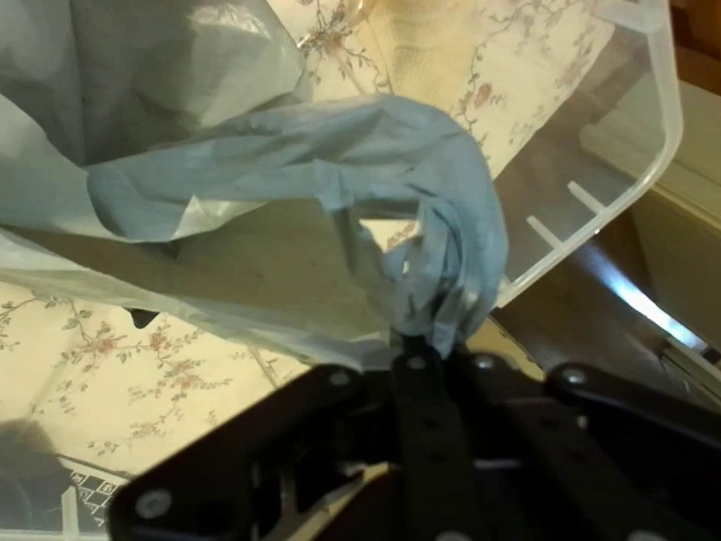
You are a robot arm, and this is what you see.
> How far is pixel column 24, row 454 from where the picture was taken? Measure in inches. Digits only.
21.4
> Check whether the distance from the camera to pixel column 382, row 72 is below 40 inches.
Yes.
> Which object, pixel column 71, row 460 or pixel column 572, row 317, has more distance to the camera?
pixel column 572, row 317
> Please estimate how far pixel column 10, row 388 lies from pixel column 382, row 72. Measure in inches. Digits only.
18.1
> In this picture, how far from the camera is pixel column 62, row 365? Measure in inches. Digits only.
20.6
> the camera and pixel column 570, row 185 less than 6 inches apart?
No.
